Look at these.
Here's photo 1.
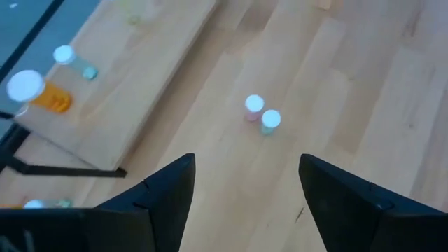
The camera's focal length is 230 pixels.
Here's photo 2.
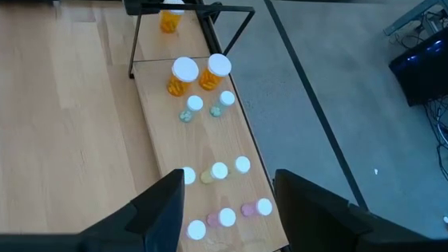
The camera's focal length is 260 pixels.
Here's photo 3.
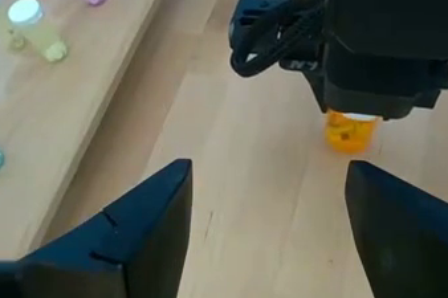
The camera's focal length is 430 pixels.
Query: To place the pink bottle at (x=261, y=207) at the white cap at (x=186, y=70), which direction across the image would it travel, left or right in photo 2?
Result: Left
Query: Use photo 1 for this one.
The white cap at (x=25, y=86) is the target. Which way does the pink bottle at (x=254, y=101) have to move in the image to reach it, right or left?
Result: Left
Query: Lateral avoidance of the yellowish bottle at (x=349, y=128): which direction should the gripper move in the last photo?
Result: Left
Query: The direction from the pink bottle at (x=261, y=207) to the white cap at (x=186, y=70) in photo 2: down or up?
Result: Up
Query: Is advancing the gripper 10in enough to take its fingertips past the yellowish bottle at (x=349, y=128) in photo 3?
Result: Yes
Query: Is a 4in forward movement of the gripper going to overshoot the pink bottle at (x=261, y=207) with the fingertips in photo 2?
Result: No
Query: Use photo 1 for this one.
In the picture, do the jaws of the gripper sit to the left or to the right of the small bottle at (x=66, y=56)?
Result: Right
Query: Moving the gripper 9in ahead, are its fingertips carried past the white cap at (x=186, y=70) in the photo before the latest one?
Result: No
